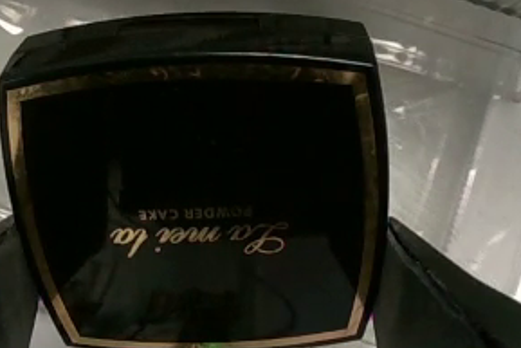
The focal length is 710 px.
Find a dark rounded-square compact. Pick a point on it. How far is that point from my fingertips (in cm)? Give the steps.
Where the fingertips would meet: at (206, 233), depth ≈ 14.9 cm
Dark rounded-square compact: at (191, 188), depth ≈ 12.5 cm
Ahead = object depth - fingertip depth = 12.5 - 14.9 = -2.4 cm
Right of the fingertips ≈ -0.2 cm
Down from the fingertips ≈ -1.1 cm
Total distance = √(ahead² + right² + down²) = √((-2.4)² + (-0.2)² + (-1.1)²) = 2.6 cm
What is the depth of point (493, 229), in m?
0.246
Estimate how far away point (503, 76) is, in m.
0.249
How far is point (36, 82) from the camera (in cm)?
11.7
